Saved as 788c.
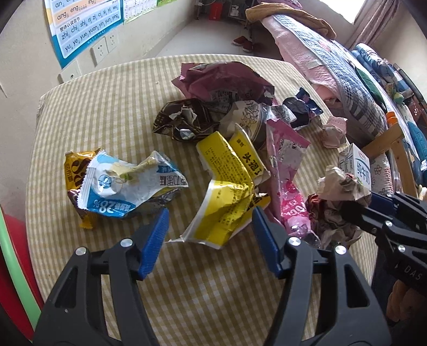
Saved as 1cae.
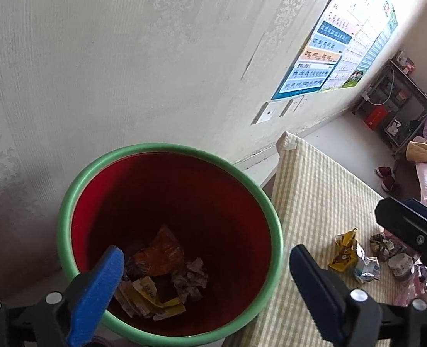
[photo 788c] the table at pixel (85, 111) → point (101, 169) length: 5.0 inches
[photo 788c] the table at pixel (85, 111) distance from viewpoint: 6.5 inches
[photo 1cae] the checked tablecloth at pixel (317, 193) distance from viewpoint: 15.5 inches
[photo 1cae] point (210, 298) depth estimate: 14.1 inches
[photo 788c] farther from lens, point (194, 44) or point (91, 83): point (194, 44)
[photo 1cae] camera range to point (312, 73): 27.7 inches
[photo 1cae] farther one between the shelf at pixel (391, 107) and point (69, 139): the shelf at pixel (391, 107)
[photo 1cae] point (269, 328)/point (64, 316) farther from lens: point (269, 328)
